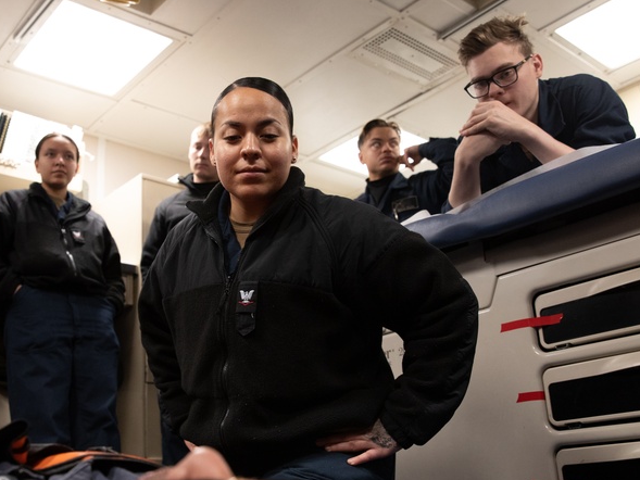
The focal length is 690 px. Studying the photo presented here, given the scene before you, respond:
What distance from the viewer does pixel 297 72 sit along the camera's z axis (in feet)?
15.0

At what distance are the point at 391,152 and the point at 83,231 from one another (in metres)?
1.56

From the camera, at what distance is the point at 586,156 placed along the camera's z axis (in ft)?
5.72

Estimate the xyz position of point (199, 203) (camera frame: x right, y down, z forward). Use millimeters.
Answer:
(-305, -92, 1714)

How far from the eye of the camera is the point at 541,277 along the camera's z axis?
1.88 metres

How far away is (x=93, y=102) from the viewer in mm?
4693

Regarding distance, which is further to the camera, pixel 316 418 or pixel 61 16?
pixel 61 16

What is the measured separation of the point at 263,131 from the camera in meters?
1.65

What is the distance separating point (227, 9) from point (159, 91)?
3.13 ft

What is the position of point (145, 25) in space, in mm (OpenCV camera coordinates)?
(-1023, -1253, 3978)

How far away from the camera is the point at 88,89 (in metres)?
4.54

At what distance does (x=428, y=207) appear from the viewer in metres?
3.15

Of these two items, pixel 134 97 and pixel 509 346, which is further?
pixel 134 97

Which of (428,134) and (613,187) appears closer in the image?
(613,187)

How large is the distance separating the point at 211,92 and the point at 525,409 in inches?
138

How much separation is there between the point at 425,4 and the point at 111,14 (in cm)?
180

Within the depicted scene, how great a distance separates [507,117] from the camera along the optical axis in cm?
197

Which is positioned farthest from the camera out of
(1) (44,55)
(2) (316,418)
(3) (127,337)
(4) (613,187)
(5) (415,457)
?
(1) (44,55)

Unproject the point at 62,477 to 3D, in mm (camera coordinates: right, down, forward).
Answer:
(-317, 293, 803)

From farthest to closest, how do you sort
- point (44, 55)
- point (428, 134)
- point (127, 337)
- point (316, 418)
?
point (428, 134), point (44, 55), point (127, 337), point (316, 418)

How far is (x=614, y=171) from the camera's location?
1.67 metres

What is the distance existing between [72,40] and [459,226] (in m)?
3.03

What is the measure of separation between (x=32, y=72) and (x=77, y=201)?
139cm
